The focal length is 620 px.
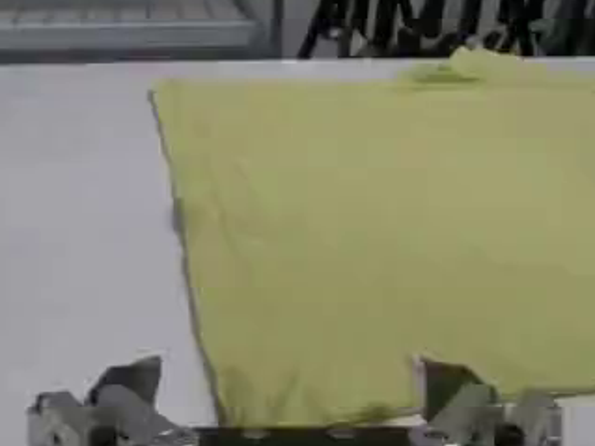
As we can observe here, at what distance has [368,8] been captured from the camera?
4.101 ft

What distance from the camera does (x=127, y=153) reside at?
43.5 centimetres

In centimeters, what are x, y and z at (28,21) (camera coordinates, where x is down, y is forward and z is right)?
(-34.7, 102.2, -46.3)

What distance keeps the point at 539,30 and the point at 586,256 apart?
1350mm

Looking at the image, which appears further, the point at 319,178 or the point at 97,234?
the point at 319,178

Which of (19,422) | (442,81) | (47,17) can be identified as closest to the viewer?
(19,422)

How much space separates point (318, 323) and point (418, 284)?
0.207ft

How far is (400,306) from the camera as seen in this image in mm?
297

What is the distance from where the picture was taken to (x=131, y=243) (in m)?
0.33

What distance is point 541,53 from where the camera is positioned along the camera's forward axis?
62.31 inches

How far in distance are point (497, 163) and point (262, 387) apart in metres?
0.29

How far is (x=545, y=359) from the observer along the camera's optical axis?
27.4cm

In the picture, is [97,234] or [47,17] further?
[47,17]

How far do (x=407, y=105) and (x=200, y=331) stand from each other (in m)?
0.36

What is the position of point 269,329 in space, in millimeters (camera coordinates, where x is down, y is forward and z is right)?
(47, 275, -13)

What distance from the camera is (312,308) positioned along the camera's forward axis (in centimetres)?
29.1

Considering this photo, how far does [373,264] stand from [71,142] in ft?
0.82

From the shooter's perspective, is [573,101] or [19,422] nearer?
[19,422]

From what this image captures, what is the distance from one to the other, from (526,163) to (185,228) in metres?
0.26

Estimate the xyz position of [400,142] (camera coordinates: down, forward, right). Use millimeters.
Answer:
(-62, 483, 78)

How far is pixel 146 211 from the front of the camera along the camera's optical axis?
364 millimetres

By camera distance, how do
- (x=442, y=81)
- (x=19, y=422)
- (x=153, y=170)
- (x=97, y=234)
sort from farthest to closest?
(x=442, y=81), (x=153, y=170), (x=97, y=234), (x=19, y=422)

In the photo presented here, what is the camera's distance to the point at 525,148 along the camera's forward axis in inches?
19.18
